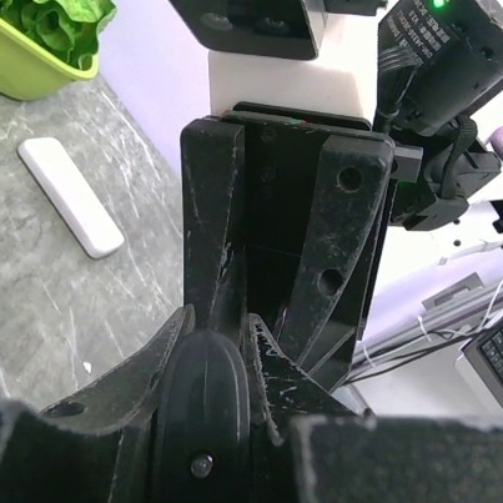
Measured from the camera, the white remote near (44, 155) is 18.9 inches away.
